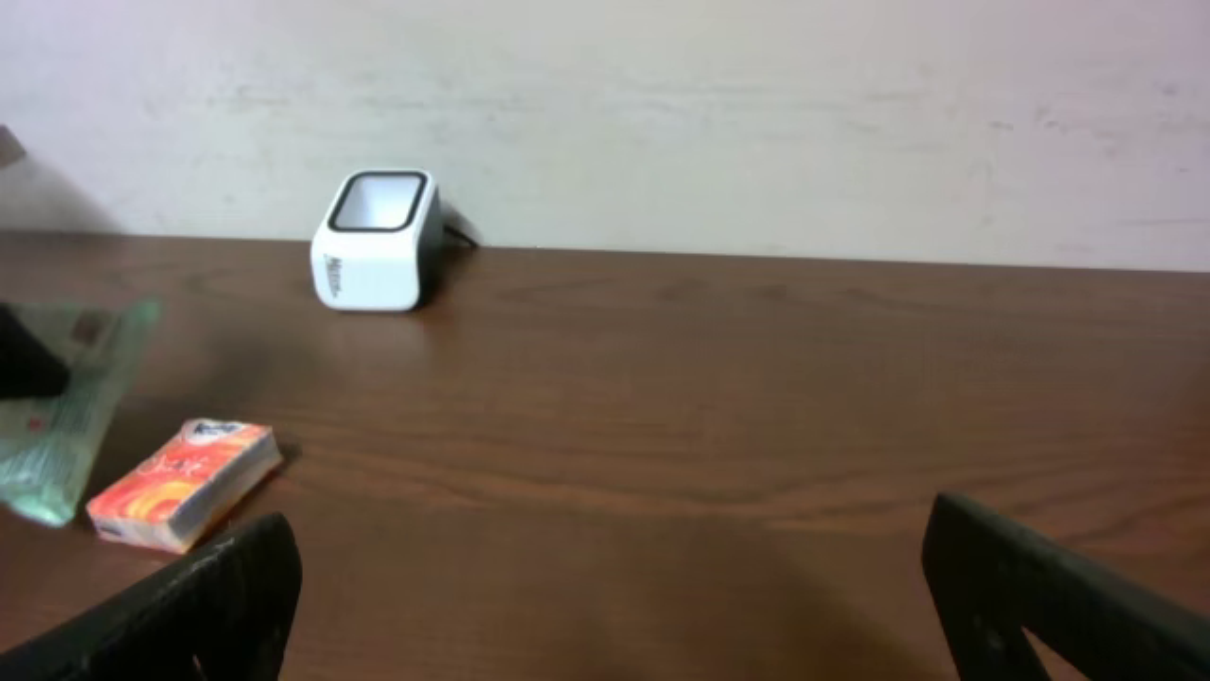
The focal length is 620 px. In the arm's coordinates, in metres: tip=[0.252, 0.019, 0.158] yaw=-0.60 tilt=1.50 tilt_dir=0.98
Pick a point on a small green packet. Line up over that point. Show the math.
Small green packet: pixel (51, 426)
Going straight down, the gripper lands: below the image
Error right in the image ≈ -0.282 m
Error up in the image ≈ 0.180 m
Image right, in the arm's axes = (cos(yaw), sin(yaw)) = (cos(-0.60), sin(-0.60)) = (0.825, -0.565)
Image up, in the arm's axes = (-sin(yaw), cos(yaw)) = (0.565, 0.825)
Move = error right × image right + error up × image up = -0.282 × (0.825, -0.565) + 0.180 × (0.565, 0.825) = (-0.131, 0.308) m
Target = tip + move = (0.252, 0.019) + (-0.131, 0.308) = (0.121, 0.327) m
Distance to move = √((-0.131)² + 0.308²) = 0.335 m
Lined up before moving (within 0.02 m)? 0.335 ≥ 0.02, so no
